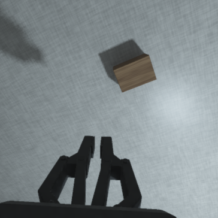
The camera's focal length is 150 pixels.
Which way should you move, and how far in each direction, so you point directly at the block at x=135, y=72? [millimeters] Format: JSON Count right and up as positive. Answer: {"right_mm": 48, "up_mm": 57}
Would the block at x=135, y=72 remain out ahead of the end effector after it moves 40 mm forward? Format: JSON Answer: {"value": true}
